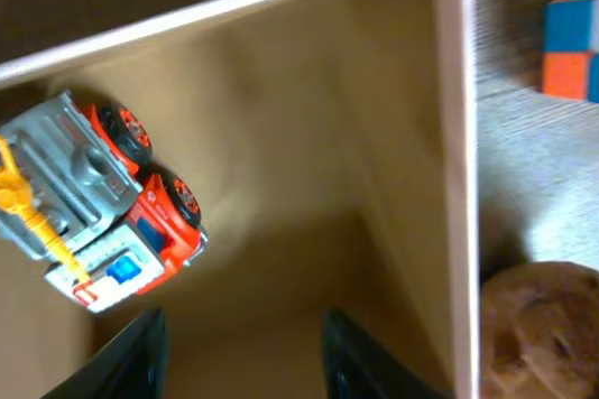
Which edge of the image, right or left, is the colourful cube at (x=573, y=70) closer to than the gripper is?

right

To swap the truck at (x=70, y=186) and the colourful cube at (x=573, y=70), which way should someone at the camera slide the truck at (x=70, y=186), left or right?

right

